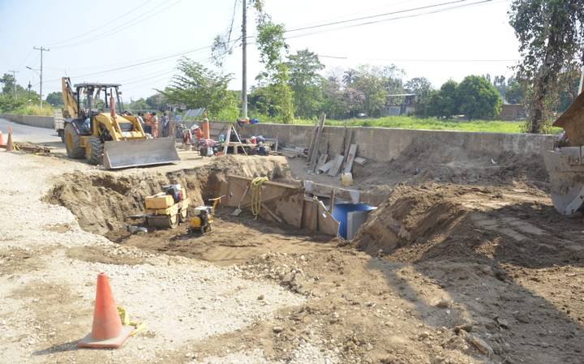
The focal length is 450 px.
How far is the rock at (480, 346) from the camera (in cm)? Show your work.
Opposite edges: (467, 334), (493, 354)
Physical size ≈ 25.6 cm
Size in the image = √((493 − 467)² + (354 − 334)²) = 33 px
Depth = focal length × physical size ÷ size in the image = 450 × 25.6 ÷ 33 = 349.1 cm
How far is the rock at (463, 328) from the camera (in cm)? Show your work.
Opposite edges: (453, 330), (472, 326)
Physical size ≈ 16.3 cm
Size in the image = √((472 − 453)² + (330 − 326)²) = 19 px
Depth = focal length × physical size ÷ size in the image = 450 × 16.3 ÷ 19 = 386.1 cm
